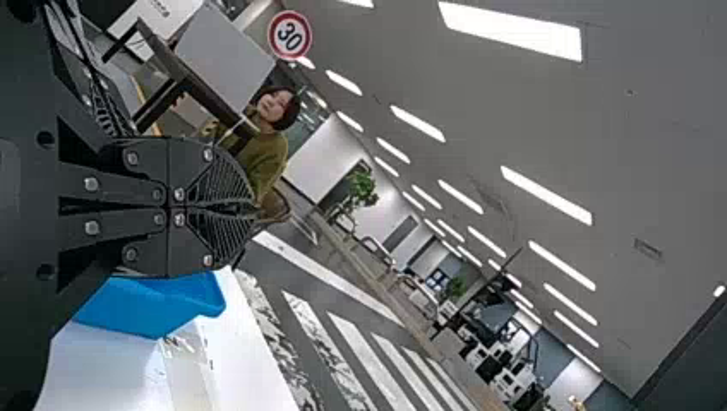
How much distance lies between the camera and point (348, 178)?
790.4 centimetres

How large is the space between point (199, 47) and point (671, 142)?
305.5 cm

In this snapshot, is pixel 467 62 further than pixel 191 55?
Yes

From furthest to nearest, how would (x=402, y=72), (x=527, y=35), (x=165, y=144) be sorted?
(x=402, y=72), (x=527, y=35), (x=165, y=144)

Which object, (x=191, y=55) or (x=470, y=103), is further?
(x=470, y=103)

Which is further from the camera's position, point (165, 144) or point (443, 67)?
point (443, 67)

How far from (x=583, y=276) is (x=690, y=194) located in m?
3.14

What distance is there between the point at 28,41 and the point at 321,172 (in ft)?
25.65

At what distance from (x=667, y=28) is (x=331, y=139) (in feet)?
21.14

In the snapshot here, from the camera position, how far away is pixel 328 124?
7.94m

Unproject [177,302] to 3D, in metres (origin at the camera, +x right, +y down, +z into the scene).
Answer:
(-0.204, 0.105, 0.393)

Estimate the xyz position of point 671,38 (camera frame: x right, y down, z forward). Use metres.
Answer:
(1.640, -0.900, 2.008)

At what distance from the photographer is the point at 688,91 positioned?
7.087 feet

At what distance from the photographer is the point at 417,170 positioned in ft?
24.70

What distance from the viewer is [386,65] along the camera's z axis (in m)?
5.07

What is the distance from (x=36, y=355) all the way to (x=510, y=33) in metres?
3.19

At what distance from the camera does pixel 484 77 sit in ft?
11.96

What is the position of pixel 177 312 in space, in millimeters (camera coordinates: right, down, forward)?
(-208, 118, 401)

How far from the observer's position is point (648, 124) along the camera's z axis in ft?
8.43

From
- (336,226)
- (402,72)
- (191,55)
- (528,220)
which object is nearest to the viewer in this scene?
(191,55)

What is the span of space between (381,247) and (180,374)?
750.3 cm

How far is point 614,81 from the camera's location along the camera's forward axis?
2.49 metres

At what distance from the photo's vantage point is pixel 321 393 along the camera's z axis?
7.639 feet
